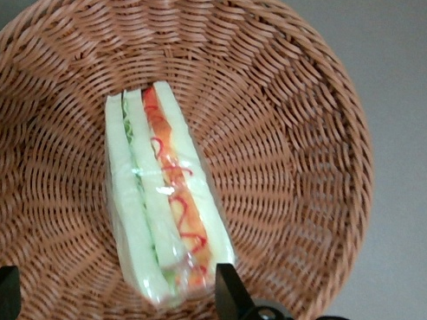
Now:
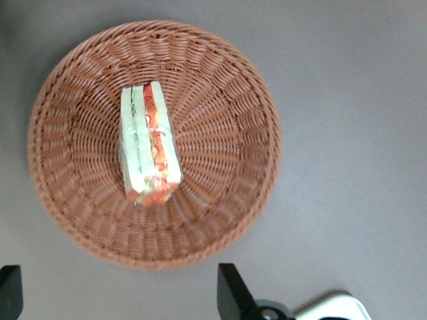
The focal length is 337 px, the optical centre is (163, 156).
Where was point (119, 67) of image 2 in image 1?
[98, 57]
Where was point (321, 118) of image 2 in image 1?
[410, 125]
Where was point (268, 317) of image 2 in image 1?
on the gripper
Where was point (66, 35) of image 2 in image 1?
[7, 8]
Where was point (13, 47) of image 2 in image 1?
out of view
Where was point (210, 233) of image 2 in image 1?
out of view
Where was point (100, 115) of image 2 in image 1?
[69, 137]
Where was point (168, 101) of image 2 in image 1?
[179, 109]
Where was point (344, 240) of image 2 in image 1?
out of view
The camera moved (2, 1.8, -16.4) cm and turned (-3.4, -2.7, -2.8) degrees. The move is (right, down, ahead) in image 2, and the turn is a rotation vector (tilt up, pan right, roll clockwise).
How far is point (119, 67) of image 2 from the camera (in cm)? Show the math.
In image 1: (98, 57)
Lens distortion: small
Corrected for the turn = (98, 57) rotated by (3.4, 2.7, 2.8) degrees = (119, 33)
Parallax in y = 33 - 67 = -34 px
Pixels from centre = 33 - 156 = -123 px
Depth = (focal length * move down - pixels from centre * move ahead) / parallax = (337 * 1.8 - (-123) * (-16.4)) / (-34) = (606.6 - 2017.2) / (-34) = -1410.6 / (-34) = 41.5 cm
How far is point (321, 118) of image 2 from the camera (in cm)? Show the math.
In image 1: (410, 125)
Lens distortion: small
Corrected for the turn = (410, 125) rotated by (3.4, 2.7, 2.8) degrees = (439, 116)
Parallax in x = 439 - 321 = 118 px
Pixels from centre = 439 - 163 = 276 px
Depth = (focal length * move right - pixels from centre * move ahead) / parallax = (337 * 2 - 276 * (-16.4)) / 118 = (674 - (-4526.4)) / 118 = 5200.4 / 118 = 44.1 cm
